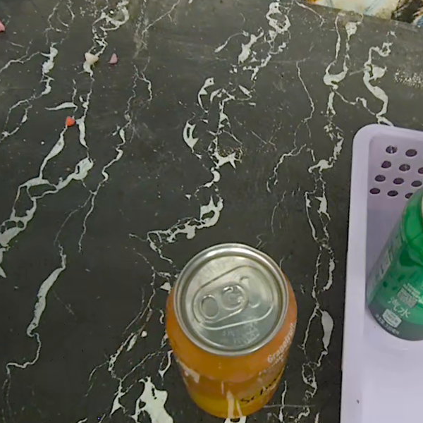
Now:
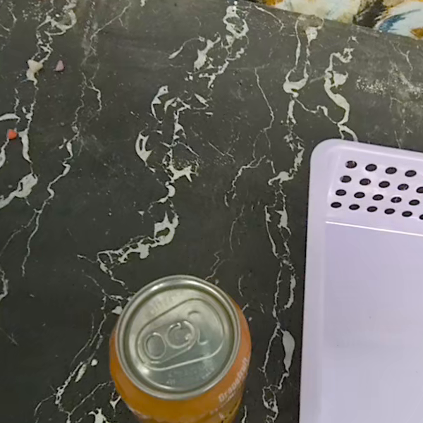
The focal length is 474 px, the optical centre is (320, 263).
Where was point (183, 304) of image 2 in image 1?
[235, 270]
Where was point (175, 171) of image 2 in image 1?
[220, 158]
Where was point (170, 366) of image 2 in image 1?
[223, 326]
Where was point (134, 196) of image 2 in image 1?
[181, 180]
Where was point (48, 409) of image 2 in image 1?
[102, 375]
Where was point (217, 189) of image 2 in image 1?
[259, 176]
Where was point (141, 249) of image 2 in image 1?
[188, 230]
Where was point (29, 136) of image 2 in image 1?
[85, 123]
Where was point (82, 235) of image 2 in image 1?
[133, 216]
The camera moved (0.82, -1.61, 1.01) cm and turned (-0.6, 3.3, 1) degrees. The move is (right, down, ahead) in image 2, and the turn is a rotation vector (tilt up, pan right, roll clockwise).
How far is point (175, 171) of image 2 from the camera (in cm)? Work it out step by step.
Match in image 1: (220, 158)
Lens distortion: small, but non-square pixels can throw off triangulation
Depth ≈ 38.1 cm
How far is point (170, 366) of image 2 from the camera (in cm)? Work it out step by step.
Match in image 1: (223, 326)
Lens distortion: small, but non-square pixels can throw off triangulation
Depth ≈ 20.5 cm
